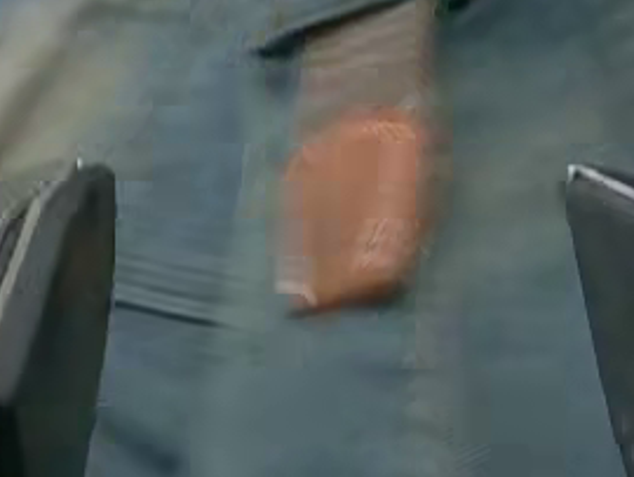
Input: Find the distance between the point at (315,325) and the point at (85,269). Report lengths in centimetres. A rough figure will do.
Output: approx. 8 centimetres
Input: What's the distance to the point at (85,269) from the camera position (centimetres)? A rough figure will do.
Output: approx. 8 centimetres
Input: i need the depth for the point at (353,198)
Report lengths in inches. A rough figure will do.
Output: approx. 7 inches
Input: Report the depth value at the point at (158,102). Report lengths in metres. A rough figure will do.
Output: approx. 0.21 metres
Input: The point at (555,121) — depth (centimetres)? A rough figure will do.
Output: approx. 17 centimetres
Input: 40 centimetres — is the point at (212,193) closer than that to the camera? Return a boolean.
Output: true
